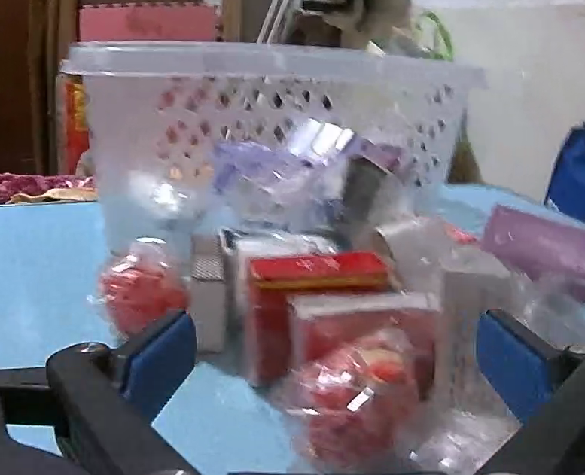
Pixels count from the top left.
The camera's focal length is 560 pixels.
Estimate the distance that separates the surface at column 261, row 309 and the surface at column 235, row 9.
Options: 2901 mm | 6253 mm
2901 mm
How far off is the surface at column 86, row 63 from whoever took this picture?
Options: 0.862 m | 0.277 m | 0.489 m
0.277 m
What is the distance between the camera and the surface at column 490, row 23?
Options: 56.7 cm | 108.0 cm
108.0 cm
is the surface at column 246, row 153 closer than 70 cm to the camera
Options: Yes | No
Yes
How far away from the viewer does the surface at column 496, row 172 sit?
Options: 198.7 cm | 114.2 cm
114.2 cm
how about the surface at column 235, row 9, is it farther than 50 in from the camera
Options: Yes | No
Yes
